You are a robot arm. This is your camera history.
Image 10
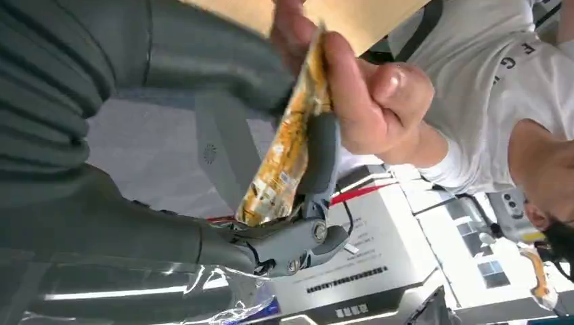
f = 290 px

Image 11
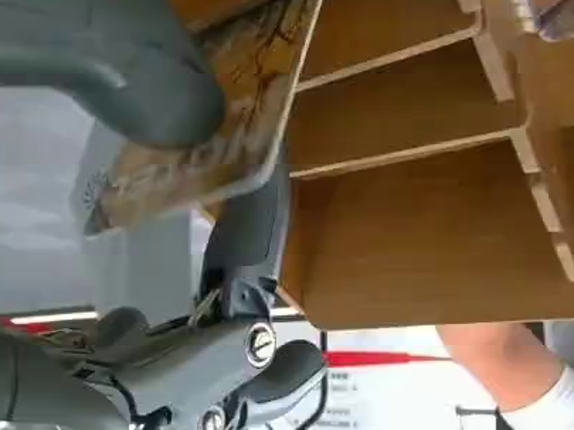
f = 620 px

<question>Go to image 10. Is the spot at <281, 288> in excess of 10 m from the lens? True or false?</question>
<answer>false</answer>
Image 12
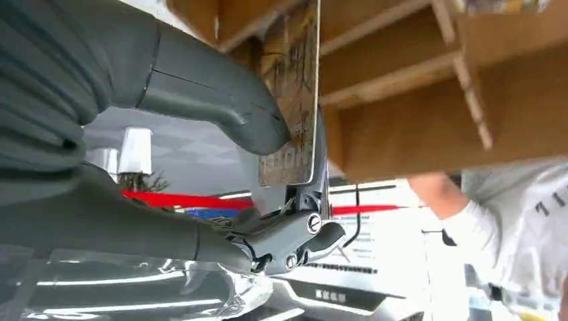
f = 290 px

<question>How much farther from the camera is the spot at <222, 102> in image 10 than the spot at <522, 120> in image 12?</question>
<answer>1.24 m</answer>
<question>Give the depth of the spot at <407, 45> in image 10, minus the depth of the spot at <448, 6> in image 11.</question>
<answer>0.65 m</answer>
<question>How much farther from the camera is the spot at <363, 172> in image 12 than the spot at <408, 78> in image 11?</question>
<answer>0.06 m</answer>
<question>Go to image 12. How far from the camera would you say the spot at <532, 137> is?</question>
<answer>around 0.16 m</answer>
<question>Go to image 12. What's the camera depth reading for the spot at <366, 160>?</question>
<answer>around 0.22 m</answer>
